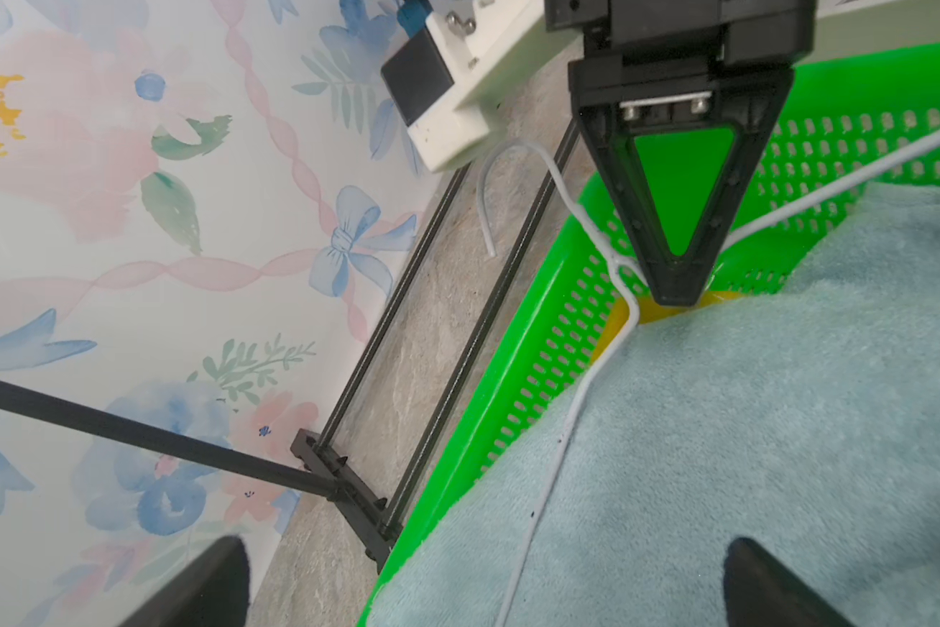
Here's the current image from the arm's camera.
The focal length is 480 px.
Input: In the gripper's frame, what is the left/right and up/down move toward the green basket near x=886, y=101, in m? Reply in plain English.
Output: Aiming the tool tip at the green basket without moving forward requires 0.152 m right and 0.062 m up.
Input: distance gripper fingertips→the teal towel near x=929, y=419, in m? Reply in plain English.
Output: The Euclidean distance from the gripper fingertips to the teal towel is 0.136 m.
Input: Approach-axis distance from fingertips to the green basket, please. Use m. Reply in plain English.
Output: Moving straight along its axis, the tool tip reaches the level of the green basket after 0.134 m.
